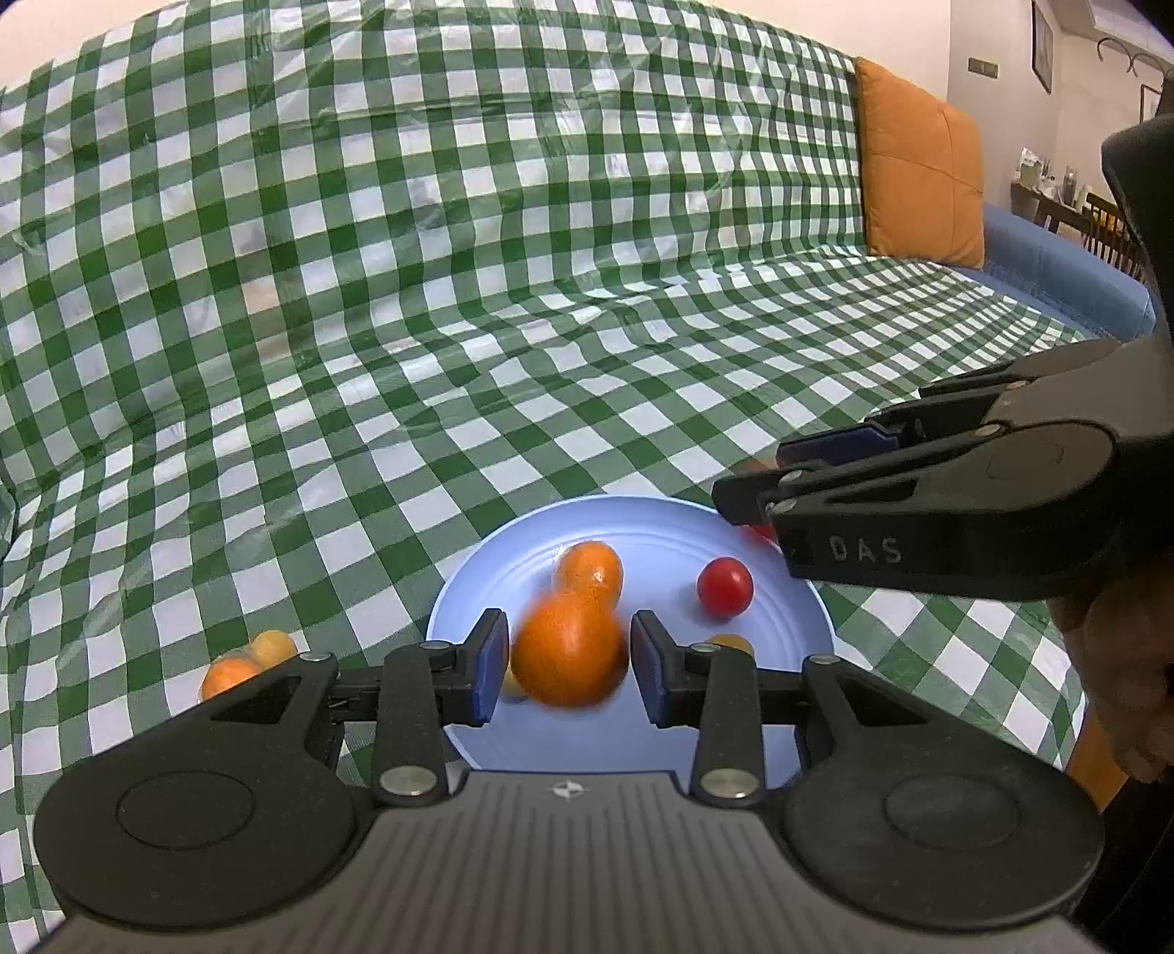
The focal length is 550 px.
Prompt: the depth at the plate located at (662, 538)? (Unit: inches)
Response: 12.7 in

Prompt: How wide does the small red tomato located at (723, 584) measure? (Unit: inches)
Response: 1.2 in

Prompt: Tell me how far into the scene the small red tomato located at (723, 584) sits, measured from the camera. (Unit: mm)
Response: 277 mm

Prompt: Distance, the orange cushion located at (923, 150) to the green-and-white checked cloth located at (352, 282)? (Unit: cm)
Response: 113.5 cm

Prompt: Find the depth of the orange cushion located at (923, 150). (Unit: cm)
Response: 80.6 cm

